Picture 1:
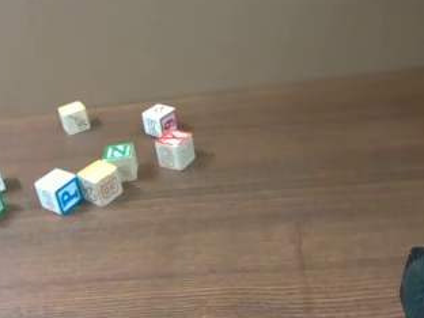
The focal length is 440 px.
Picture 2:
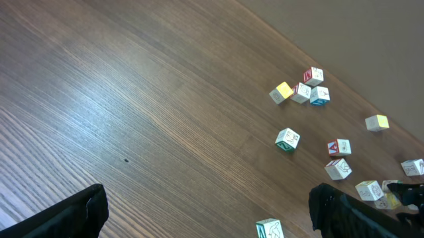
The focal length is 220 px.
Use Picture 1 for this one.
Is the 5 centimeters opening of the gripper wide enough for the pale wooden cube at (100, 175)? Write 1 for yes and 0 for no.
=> 1
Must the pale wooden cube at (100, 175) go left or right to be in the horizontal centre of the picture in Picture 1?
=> right
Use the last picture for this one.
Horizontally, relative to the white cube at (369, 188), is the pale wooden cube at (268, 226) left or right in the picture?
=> left
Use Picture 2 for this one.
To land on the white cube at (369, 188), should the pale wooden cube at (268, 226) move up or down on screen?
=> up
